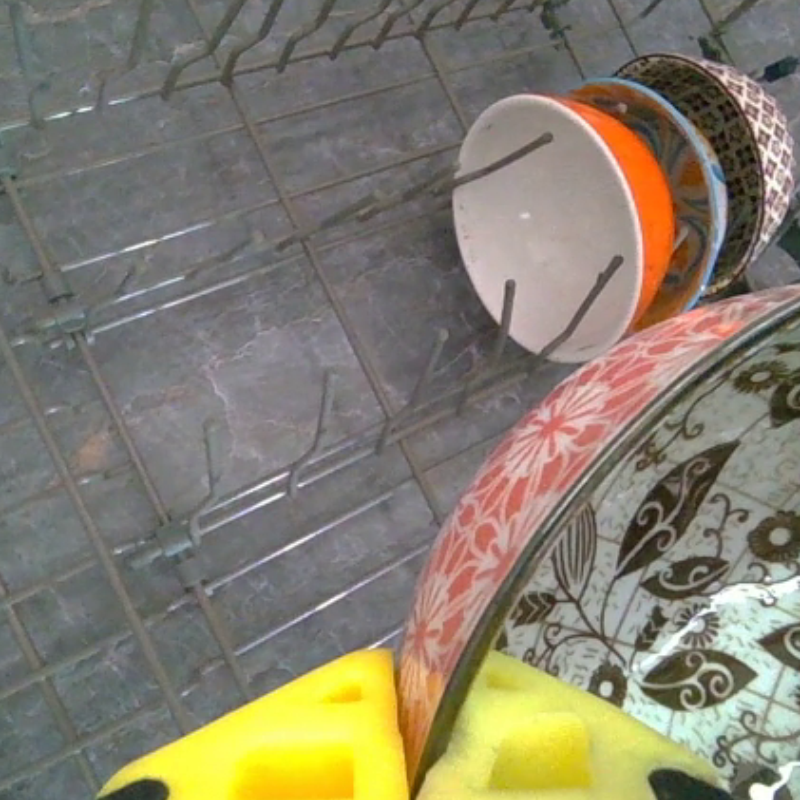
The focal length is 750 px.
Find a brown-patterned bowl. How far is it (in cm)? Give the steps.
Location: (726, 105)
Edges: (684, 55), (763, 246)
Span in the image = √((763 - 684)² + (246 - 55)²) = 207 px
Actual span ≈ 9.1 cm
Depth = focal length × actual span / span in the image = 750 × 9.1 / 207 = 33.0 cm
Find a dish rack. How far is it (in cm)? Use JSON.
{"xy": [173, 380], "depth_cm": 34.8}
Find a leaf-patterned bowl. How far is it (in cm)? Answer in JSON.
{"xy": [702, 550], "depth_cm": 13.3}
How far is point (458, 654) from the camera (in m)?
0.069
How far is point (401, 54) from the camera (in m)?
0.428
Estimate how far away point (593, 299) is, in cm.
31.8
